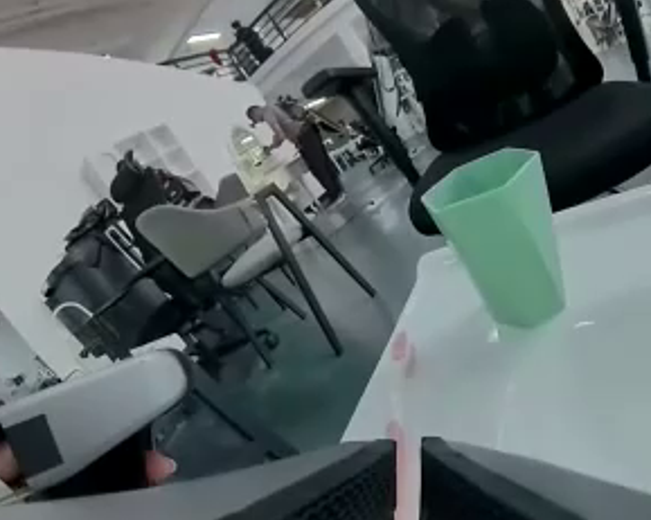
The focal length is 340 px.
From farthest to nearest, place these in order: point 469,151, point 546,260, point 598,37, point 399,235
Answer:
point 598,37, point 399,235, point 469,151, point 546,260

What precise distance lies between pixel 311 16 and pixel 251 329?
5344 mm

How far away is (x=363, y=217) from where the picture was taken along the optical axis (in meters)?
2.729

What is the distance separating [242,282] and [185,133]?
9.587 feet

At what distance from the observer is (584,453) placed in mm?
98

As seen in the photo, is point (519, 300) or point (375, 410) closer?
point (519, 300)

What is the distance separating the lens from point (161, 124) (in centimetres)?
340.0

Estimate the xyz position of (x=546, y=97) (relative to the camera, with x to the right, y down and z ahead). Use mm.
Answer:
(523, -415, 683)

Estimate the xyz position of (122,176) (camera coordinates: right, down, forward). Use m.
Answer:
(-0.998, -0.401, 1.612)

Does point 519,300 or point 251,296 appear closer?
point 519,300

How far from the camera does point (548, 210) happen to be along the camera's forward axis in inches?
5.86

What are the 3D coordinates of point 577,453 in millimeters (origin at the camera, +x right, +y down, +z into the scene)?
(98, 80, 101)

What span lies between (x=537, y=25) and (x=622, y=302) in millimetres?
828

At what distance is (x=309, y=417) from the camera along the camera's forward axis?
1.042 meters

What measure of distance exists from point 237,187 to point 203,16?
5427 mm

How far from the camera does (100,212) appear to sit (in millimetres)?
1909

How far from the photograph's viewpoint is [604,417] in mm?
103

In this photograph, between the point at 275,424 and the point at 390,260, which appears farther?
the point at 390,260

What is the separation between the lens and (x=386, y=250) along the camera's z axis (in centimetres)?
184.5

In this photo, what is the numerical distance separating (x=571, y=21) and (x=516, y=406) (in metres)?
0.904

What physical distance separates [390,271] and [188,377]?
4.902 feet

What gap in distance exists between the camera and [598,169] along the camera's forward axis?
36.3 cm

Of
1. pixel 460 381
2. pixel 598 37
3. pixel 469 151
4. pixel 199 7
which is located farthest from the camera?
pixel 199 7
